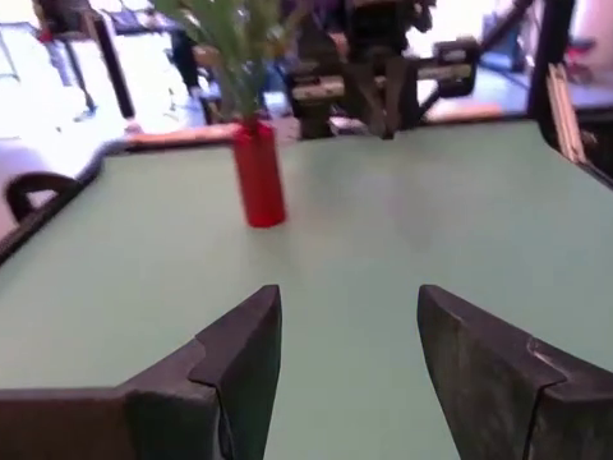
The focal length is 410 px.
<question>I'm wondering how far pixel x=416, y=376 is from pixel x=416, y=124. Give it in inches. Return JSON.</question>
<answer>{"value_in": 20}</answer>
<question>Find the depth of pixel x=148, y=91. Give it in inches. Return JSON.</question>
<answer>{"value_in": 147}</answer>
<question>Looking at this photo, what's the depth of pixel x=379, y=362 (inches)? Return JSON.</question>
<answer>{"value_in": 12}</answer>
